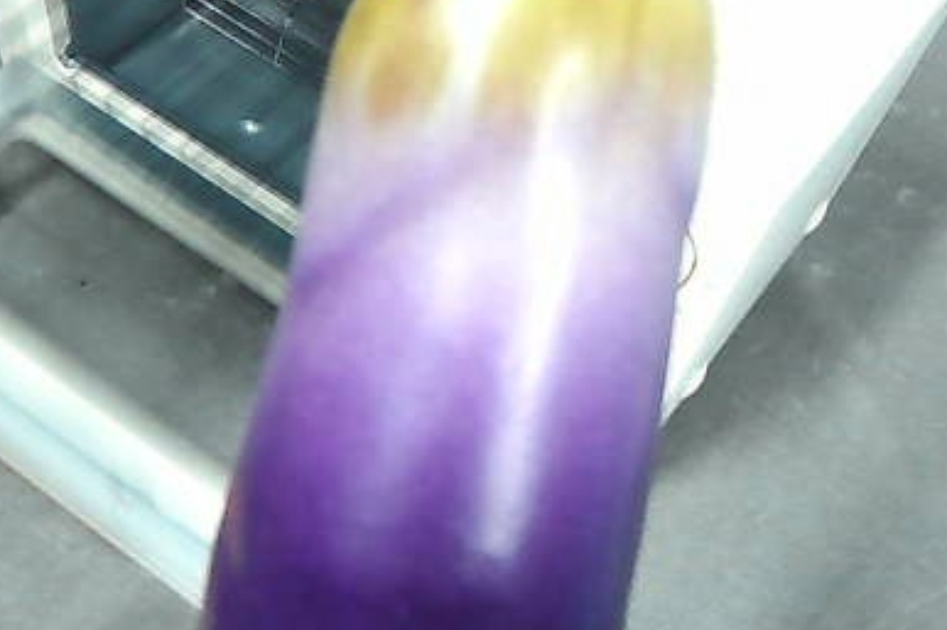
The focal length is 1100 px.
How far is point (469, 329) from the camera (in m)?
0.08
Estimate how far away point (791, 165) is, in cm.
32.3
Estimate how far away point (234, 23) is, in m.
0.58
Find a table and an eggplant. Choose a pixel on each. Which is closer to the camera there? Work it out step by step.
Table: pixel (945, 577), depth ≈ 49.7 cm
Eggplant: pixel (455, 552), depth ≈ 8.2 cm
Comparison: 8.2 < 49.7
Closer: eggplant
